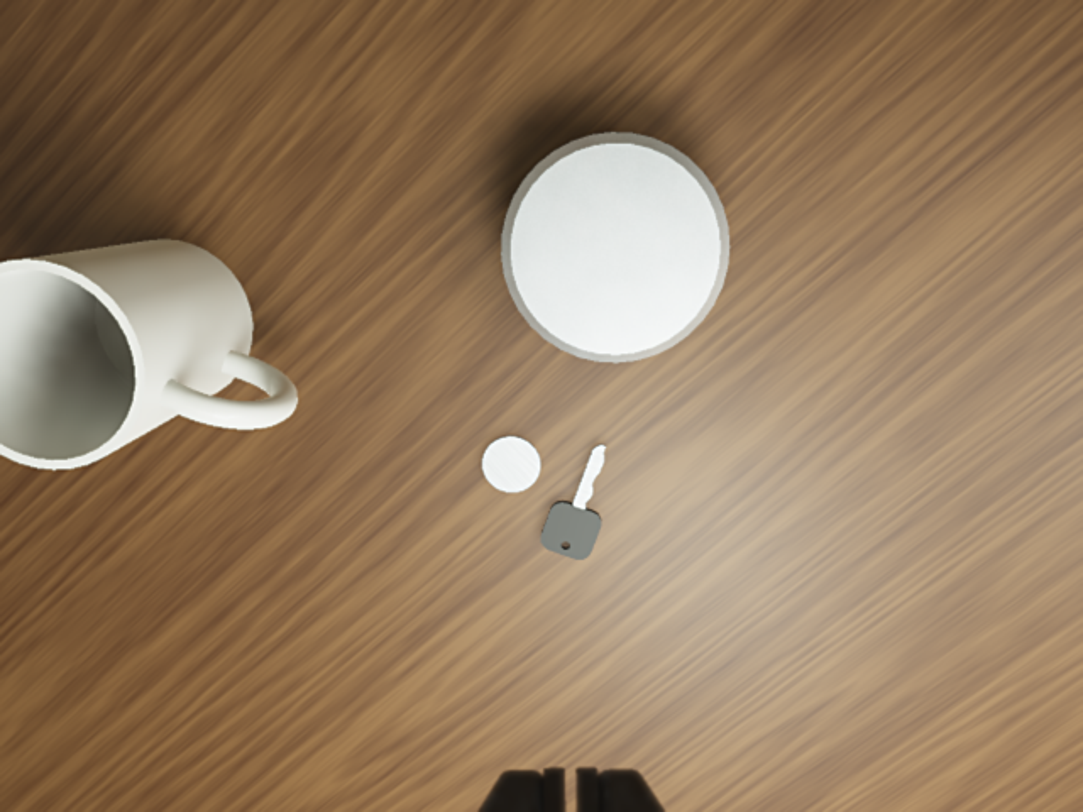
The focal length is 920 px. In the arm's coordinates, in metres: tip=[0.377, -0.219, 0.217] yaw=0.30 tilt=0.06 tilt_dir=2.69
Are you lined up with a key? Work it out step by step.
Key: at (576, 518)
Going straight down, the gripper lands at: (590, 356)
Offset right in the image ≈ -0.007 m
Offset up in the image ≈ -0.077 m
Image right, in the arm's axes = (cos(yaw), sin(yaw)) = (cos(0.30), sin(0.30)) = (0.955, 0.296)
Image up, in the arm's axes = (-sin(yaw), cos(yaw)) = (-0.296, 0.955)
Move = offset right * image right + offset up * image up = -0.007 * (0.955, 0.296) + (-0.077) * (-0.296, 0.955) = (0.016, -0.076) m
Goal = tip + move = (0.377, -0.219) + (0.016, -0.076) = (0.393, -0.295) m
Length of the move = sqrt(0.016^2 + (-0.076)^2) = 0.078 m
Lined up (within 0.02 m)? 0.078 >= 0.02, so no
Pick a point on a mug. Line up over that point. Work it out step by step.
Mug: at (90, 356)
Going straight down, the gripper lands at: (590, 356)
Offset right in the image ≈ -0.207 m
Offset up in the image ≈ -0.001 m
Image right, in the arm's axes = (cos(yaw), sin(yaw)) = (cos(0.30), sin(0.30)) = (0.955, 0.296)
Image up, in the arm's axes = (-sin(yaw), cos(yaw)) = (-0.296, 0.955)
Move = offset right * image right + offset up * image up = -0.207 * (0.955, 0.296) + (-0.001) * (-0.296, 0.955) = (-0.197, -0.062) m
Goal = tip + move = (0.377, -0.219) + (-0.197, -0.062) = (0.180, -0.281) m
Length of the move = sqrt((-0.197)^2 + (-0.062)^2) = 0.207 m
Lined up to begin with (within 0.02 m)? 0.207 >= 0.02, so no
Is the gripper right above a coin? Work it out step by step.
Coin: at (511, 464)
Going straight down, the gripper lands at: (590, 356)
Offset right in the image ≈ -0.034 m
Offset up in the image ≈ -0.053 m
Image right, in the arm's axes = (cos(yaw), sin(yaw)) = (cos(0.30), sin(0.30)) = (0.955, 0.296)
Image up, in the arm's axes = (-sin(yaw), cos(yaw)) = (-0.296, 0.955)
Move = offset right * image right + offset up * image up = -0.034 * (0.955, 0.296) + (-0.053) * (-0.296, 0.955) = (-0.017, -0.061) m
Goal = tip + move = (0.377, -0.219) + (-0.017, -0.061) = (0.360, -0.280) m
Length of the move = sqrt((-0.017)^2 + (-0.061)^2) = 0.063 m
Lined up (within 0.02 m)? 0.063 >= 0.02, so no
